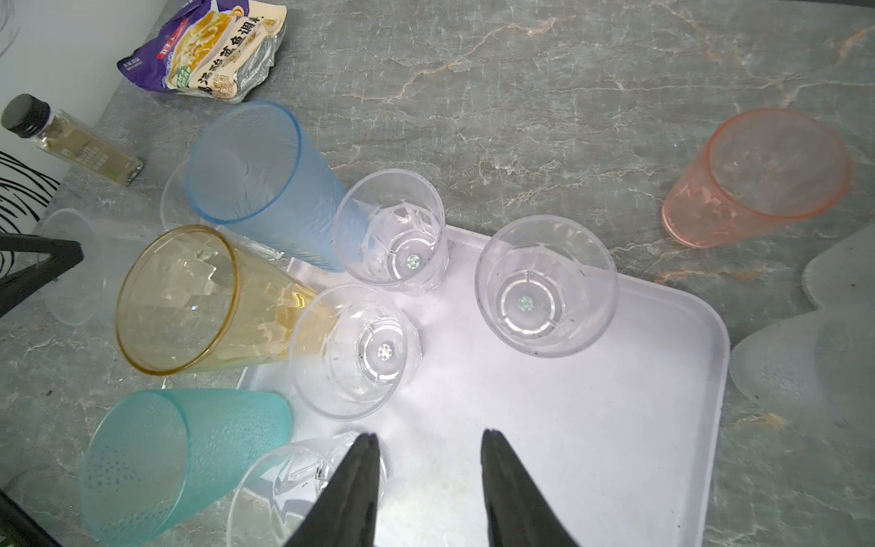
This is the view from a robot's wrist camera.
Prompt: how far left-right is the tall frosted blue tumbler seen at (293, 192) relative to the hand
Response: left by 84 millimetres

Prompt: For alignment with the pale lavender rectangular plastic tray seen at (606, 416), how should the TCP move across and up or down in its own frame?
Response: right by 139 millimetres, down by 115 millimetres

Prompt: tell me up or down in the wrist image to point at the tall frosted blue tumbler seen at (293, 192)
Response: up

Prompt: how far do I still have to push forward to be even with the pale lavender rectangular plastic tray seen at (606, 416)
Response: 107 millimetres

